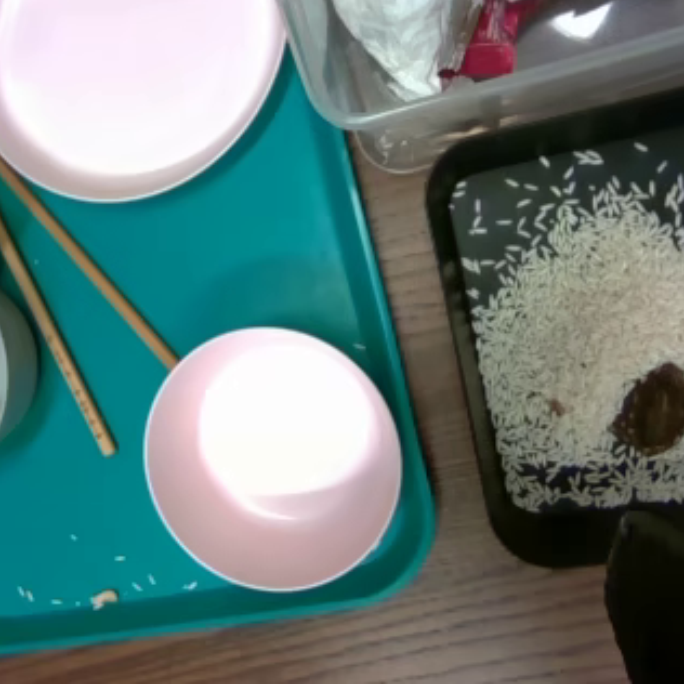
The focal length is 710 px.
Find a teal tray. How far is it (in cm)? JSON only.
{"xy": [243, 252], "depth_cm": 36.5}
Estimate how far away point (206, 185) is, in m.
0.369
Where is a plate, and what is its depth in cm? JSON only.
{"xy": [117, 16], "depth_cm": 37.6}
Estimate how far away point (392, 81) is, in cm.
32.8
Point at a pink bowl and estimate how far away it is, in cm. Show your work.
Pixel: (271, 438)
Edge pixels: (273, 330), (273, 589)
Apparent size = 589 - 330 = 259 px
True size: about 11.8 cm
Depth = focal length * true size / apparent size = 710 * 11.8 / 259 = 32.3 cm
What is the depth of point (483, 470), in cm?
33.6
